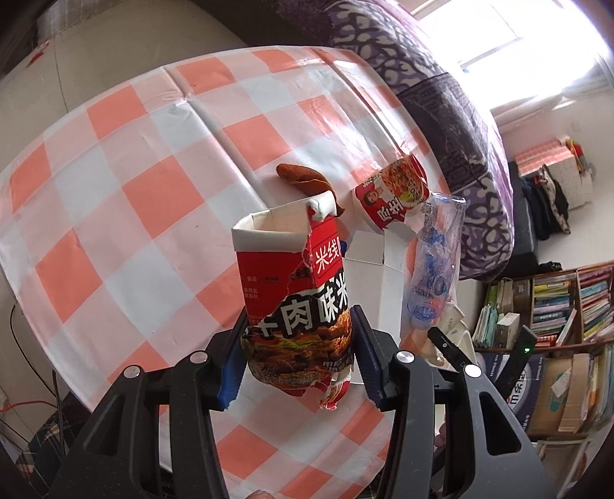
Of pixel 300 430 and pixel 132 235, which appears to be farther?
pixel 300 430

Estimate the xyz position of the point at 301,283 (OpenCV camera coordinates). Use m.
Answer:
(0.000, 0.010, 0.081)

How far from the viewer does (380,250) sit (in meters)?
0.210

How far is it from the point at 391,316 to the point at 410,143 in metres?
0.327

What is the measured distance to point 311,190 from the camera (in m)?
0.232

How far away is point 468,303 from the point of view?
3.241 feet

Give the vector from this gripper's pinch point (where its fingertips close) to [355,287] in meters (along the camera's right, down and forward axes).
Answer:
(0.046, -0.006, 0.070)

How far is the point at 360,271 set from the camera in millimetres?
205

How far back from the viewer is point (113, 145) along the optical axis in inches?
5.70

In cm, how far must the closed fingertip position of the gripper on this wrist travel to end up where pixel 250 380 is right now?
10.5

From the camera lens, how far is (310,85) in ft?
0.888

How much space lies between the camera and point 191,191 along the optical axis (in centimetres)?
18.2

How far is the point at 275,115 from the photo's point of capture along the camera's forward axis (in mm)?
236

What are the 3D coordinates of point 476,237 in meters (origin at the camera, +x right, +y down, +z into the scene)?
(0.451, -0.045, 0.489)

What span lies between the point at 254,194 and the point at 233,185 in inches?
0.83

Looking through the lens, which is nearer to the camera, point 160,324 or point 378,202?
point 160,324

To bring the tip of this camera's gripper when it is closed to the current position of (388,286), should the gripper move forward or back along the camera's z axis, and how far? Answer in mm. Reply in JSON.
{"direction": "forward", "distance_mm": 78}

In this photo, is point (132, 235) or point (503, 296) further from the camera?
point (503, 296)

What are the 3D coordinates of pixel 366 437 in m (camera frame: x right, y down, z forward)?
(0.086, 0.245, 0.238)

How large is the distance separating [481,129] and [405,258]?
684 mm

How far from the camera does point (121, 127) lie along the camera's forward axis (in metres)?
0.148

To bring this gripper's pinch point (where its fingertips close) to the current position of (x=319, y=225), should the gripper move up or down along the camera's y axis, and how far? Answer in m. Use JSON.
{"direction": "up", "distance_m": 0.045}

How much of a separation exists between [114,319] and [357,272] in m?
0.209

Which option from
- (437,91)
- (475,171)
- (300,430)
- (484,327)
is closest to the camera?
(300,430)

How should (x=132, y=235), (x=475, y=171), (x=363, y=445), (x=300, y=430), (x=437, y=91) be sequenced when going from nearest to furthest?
(x=132, y=235) < (x=300, y=430) < (x=363, y=445) < (x=437, y=91) < (x=475, y=171)

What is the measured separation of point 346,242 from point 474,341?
1094 mm
